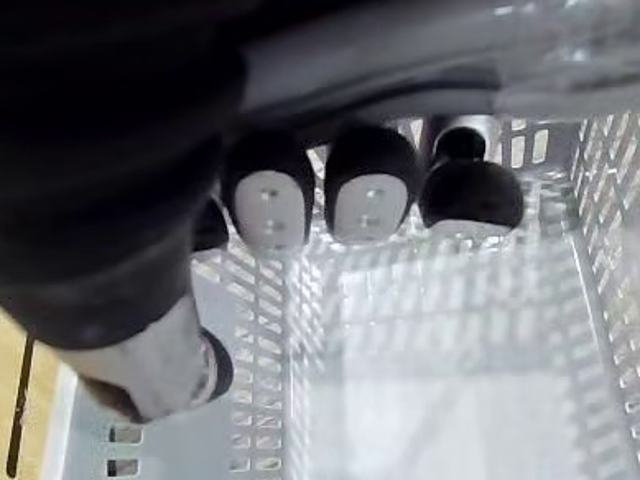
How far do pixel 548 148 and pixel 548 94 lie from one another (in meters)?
0.26

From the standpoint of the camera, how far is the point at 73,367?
3.13 inches

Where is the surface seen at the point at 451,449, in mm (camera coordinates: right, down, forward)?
(83, 134, 325)

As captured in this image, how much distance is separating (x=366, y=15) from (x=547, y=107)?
0.106 feet

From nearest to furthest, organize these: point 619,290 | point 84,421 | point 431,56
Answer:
point 431,56 < point 84,421 < point 619,290

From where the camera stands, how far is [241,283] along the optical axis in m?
0.32

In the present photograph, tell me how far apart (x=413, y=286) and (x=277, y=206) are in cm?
29.8

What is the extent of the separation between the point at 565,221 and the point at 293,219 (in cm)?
30.1

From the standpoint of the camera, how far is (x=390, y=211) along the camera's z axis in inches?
3.84

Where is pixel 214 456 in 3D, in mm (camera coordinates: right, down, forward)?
(-59, 121, 268)

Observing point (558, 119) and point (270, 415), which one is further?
point (270, 415)

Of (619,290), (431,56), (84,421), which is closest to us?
(431,56)

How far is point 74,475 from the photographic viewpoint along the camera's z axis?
0.593ft

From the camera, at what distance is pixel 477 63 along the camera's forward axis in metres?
0.08

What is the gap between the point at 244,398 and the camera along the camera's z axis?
308mm

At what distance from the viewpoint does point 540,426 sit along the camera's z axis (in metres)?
0.32

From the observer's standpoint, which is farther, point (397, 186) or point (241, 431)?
point (241, 431)

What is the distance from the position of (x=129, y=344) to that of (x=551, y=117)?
77 millimetres

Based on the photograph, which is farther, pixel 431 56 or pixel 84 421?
pixel 84 421

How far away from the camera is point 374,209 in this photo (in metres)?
0.10

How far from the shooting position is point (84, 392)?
196 millimetres

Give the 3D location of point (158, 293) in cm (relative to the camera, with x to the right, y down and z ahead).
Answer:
(-2.4, 0.8, 7.1)

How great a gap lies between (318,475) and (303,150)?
304 mm
